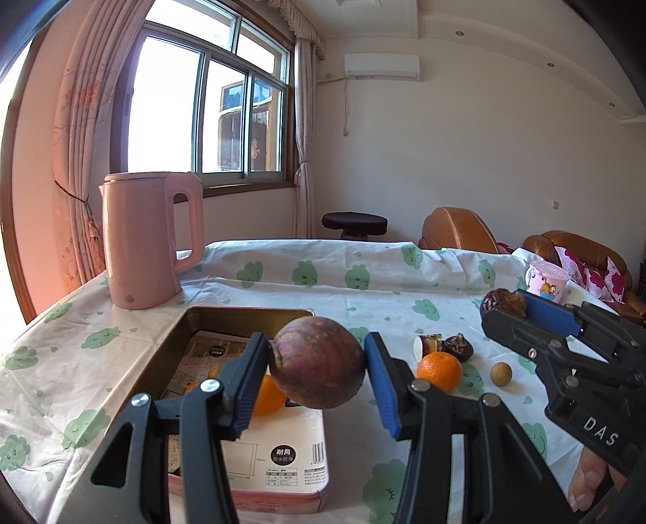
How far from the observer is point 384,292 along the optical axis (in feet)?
1.342

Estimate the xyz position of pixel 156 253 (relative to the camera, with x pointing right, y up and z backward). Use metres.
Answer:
(-0.249, 0.035, -0.328)

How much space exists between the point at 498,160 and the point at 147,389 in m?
2.907

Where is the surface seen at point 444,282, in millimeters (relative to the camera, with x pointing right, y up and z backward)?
(241, -13, -417)

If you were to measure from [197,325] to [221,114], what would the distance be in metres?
1.687

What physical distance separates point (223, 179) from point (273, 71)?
55.77 inches

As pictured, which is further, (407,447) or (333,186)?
(333,186)

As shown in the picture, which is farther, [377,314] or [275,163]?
[275,163]

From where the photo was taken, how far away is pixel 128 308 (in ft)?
1.029

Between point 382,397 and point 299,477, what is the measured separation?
11.4 centimetres

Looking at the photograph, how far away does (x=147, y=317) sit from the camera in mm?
303

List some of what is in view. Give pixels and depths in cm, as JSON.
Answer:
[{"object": "orange", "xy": [267, 397], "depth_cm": 17.8}, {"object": "small tan round fruit", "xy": [501, 374], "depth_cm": 19.5}, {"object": "pink kettle", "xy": [149, 238], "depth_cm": 31.3}, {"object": "round purple-brown fruit", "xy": [319, 361], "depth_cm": 9.9}, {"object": "open tin box", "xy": [242, 311], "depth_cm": 26.8}]

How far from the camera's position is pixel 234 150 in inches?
63.16

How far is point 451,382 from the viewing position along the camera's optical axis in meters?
0.192

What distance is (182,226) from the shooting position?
1185 mm

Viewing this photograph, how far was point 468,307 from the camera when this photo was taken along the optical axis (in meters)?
0.362

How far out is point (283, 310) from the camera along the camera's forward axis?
0.878 ft

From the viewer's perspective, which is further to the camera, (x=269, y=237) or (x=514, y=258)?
(x=269, y=237)
